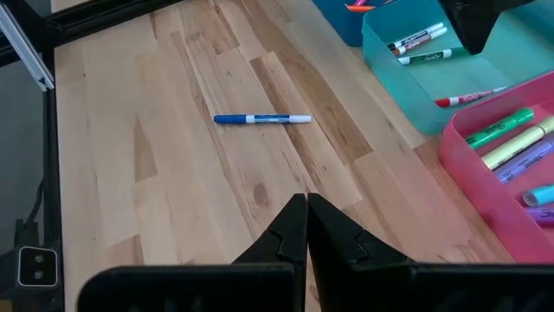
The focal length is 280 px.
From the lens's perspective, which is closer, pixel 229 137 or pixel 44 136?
pixel 229 137

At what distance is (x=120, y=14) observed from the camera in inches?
20.80

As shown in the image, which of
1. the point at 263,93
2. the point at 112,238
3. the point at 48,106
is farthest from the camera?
the point at 48,106

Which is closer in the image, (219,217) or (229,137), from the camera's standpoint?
(219,217)

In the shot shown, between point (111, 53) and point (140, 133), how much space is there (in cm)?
20.2

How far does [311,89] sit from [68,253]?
382 millimetres

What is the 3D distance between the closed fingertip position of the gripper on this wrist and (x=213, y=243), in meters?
0.249

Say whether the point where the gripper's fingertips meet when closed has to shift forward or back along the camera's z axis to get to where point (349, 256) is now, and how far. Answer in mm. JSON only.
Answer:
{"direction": "back", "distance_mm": 48}

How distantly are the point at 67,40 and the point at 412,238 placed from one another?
66.8cm

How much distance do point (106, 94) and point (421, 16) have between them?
508 millimetres

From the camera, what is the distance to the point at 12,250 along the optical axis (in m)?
0.293

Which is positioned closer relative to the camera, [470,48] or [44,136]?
[470,48]

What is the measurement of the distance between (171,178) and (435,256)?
1.074ft

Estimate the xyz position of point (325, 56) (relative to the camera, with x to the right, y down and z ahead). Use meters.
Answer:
(0.069, -0.159, 0.441)

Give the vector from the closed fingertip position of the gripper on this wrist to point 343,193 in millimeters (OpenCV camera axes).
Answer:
(64, 25, 229)

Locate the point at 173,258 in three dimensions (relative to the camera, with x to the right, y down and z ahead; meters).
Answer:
(-0.125, 0.117, 0.324)

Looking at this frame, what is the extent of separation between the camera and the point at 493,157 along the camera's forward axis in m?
0.321

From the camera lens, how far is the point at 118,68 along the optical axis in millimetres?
479

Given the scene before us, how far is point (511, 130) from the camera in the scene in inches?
13.57

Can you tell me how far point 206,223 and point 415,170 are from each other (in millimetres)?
262

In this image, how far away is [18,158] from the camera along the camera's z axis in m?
0.415

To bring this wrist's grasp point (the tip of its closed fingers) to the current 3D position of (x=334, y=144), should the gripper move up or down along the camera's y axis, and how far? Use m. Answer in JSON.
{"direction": "up", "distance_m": 0.036}

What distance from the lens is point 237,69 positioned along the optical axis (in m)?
0.449

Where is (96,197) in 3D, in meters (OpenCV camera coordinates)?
(-0.246, 0.052, 0.371)

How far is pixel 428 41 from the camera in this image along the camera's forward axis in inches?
16.86

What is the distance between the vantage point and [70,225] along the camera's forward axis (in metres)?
0.356

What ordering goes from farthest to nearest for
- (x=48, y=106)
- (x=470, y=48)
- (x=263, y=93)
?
1. (x=48, y=106)
2. (x=263, y=93)
3. (x=470, y=48)
